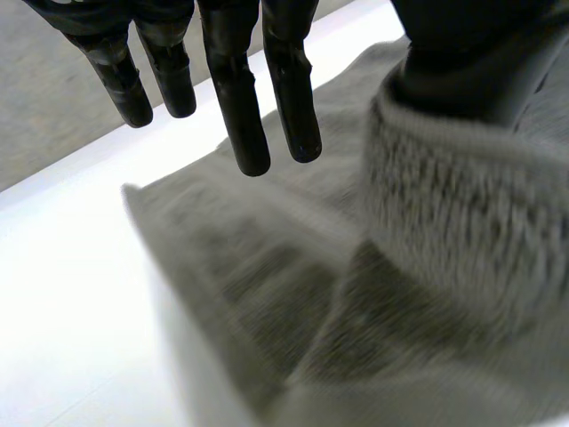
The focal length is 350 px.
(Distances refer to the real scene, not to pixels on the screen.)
Could you work out the distance between the spot at pixel [68, 326] and the spot at pixel [33, 265]? Round it. Don't use digits. Answer: Twelve centimetres
What's the camera depth reading for the spot at pixel [68, 326]? Round it. Don't use digits. Answer: Twenty-two centimetres
farther from camera: the spot at pixel [136, 396] or the spot at pixel [75, 129]? Answer: The spot at pixel [75, 129]
Work out how far the spot at pixel [33, 266] is from the camera's viewpoint. Round it. Don't use digits. Answer: Thirty centimetres
